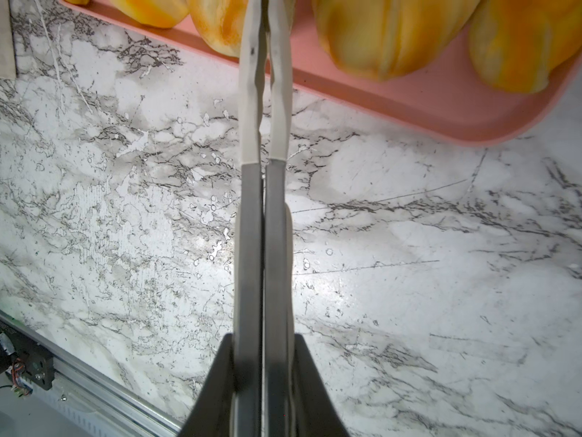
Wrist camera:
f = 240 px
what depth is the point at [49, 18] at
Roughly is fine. 0.21m
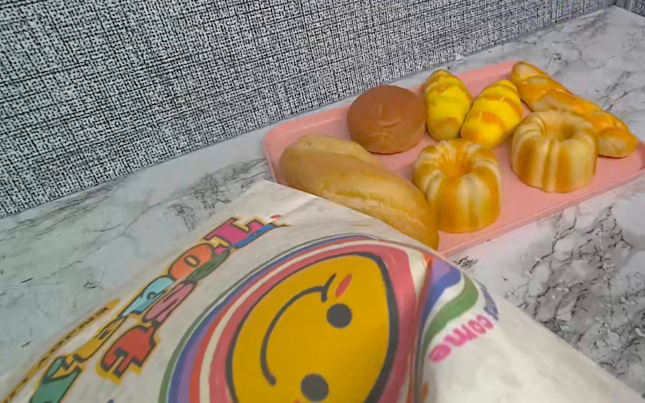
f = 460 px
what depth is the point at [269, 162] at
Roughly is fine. 0.55m
